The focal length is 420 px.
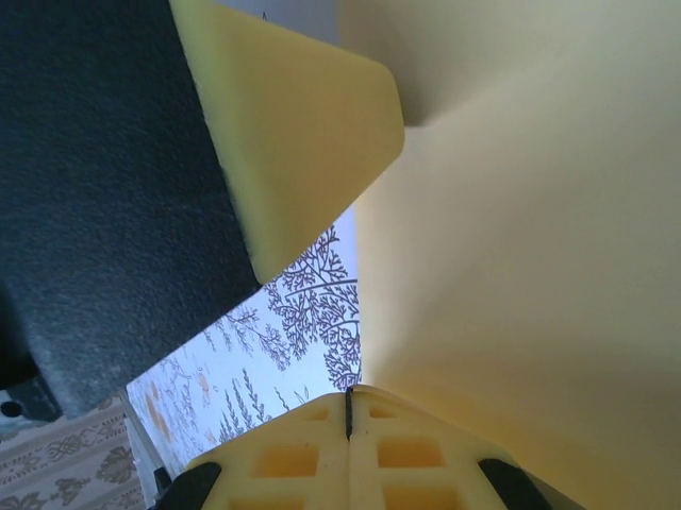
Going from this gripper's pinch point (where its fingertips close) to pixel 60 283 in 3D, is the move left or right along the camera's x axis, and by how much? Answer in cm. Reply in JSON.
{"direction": "left", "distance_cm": 3.6}

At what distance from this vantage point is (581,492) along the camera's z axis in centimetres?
7.2

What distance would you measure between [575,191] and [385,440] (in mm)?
50

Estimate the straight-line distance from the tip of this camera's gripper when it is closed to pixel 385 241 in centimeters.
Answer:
4.0

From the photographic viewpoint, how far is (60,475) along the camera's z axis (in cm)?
59.7

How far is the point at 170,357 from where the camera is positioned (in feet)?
0.964

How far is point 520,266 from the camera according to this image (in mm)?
72

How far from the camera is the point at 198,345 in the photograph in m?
0.234

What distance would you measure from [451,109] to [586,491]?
0.071m

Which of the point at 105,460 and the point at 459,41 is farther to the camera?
the point at 105,460

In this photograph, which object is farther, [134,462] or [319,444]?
[134,462]

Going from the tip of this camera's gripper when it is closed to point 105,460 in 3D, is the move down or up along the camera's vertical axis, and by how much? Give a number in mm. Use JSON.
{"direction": "down", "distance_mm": 284}

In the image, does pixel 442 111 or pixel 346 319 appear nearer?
pixel 442 111

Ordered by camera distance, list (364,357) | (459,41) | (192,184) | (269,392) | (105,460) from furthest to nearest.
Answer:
(105,460) > (269,392) > (364,357) > (459,41) > (192,184)

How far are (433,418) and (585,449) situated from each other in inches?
1.01

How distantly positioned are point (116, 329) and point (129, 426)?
0.669 meters

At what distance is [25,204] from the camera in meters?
0.047

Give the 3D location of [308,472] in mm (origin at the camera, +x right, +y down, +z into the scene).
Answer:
(-6, 37, 69)

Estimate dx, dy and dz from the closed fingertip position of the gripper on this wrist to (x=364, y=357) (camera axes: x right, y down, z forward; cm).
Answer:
(0.4, -0.8, 2.0)

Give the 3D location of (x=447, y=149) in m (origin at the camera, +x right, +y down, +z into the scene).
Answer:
(0.019, -0.020, 0.077)

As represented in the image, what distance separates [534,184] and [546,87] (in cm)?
1.5

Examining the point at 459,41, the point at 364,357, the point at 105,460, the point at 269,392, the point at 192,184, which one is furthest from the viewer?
the point at 105,460

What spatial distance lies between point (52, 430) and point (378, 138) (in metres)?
0.711

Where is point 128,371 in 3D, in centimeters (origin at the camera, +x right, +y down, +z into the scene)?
(-2.9, 1.6, 5.5)

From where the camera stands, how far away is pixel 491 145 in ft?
0.231

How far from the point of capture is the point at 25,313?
0.169 feet

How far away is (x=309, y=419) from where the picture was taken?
0.255ft
